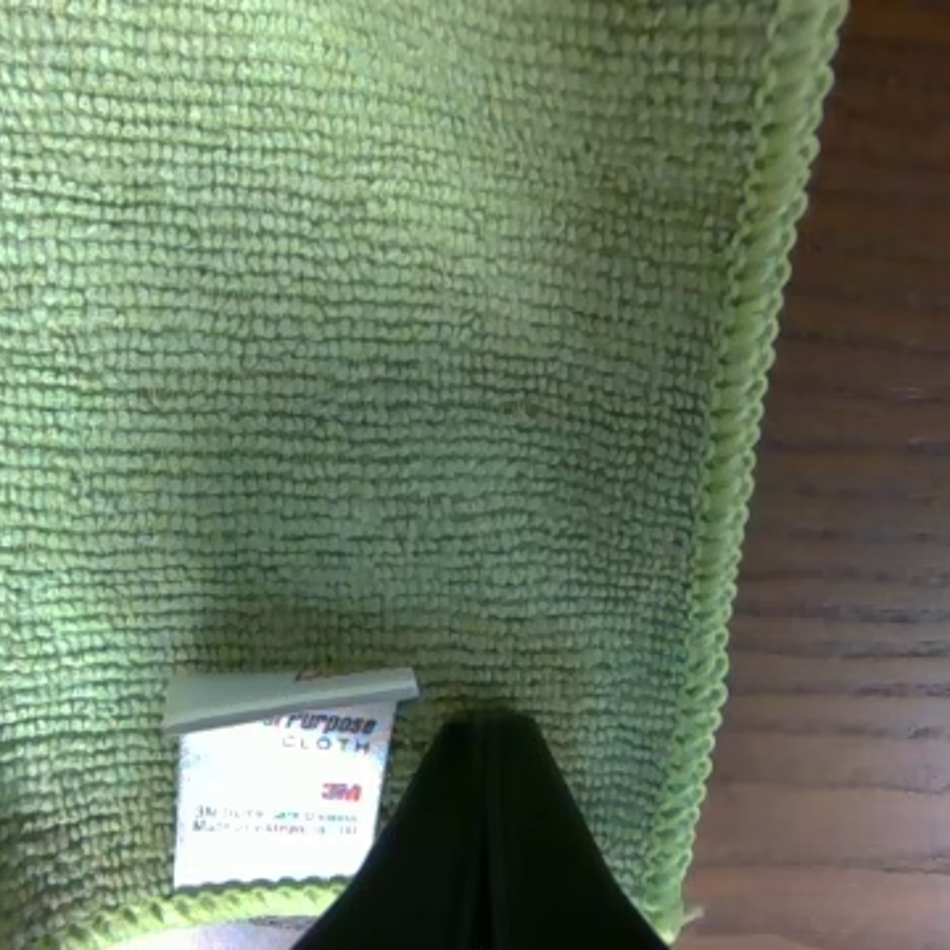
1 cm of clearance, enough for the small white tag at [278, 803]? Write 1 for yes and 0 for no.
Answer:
0
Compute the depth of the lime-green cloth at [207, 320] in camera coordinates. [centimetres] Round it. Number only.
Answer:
8
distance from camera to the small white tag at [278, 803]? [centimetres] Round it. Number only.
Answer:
9
